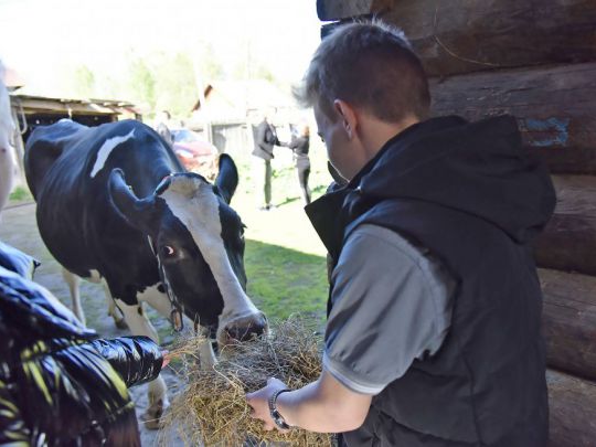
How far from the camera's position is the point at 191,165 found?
14.3 m

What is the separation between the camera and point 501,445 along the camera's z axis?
1081mm

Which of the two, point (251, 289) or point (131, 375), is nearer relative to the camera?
point (131, 375)

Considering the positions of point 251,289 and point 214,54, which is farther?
point 214,54

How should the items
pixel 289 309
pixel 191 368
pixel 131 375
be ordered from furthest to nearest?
pixel 289 309
pixel 191 368
pixel 131 375

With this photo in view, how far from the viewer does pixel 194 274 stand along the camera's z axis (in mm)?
2754

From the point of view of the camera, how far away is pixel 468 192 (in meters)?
1.01

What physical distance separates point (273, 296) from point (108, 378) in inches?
186

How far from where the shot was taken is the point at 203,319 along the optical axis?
2740mm

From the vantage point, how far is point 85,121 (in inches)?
701

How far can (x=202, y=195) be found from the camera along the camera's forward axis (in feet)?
9.60

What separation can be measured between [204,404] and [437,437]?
90 cm

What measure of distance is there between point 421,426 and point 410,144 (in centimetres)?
65

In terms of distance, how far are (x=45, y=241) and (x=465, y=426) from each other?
16.1 feet

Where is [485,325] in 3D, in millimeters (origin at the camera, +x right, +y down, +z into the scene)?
(403, 219, 1009)

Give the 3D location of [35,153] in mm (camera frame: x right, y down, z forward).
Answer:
(-3054, -810, 5412)

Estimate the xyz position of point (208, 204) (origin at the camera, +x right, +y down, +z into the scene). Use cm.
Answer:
(-56, -12, 289)

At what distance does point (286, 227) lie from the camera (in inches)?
361

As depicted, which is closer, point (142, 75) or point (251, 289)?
point (251, 289)

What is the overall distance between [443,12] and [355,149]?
1.19 meters

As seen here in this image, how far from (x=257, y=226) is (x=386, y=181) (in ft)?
27.5

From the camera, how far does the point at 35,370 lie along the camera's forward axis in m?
0.91

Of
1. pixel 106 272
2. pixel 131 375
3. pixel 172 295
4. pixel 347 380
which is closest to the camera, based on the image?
pixel 347 380
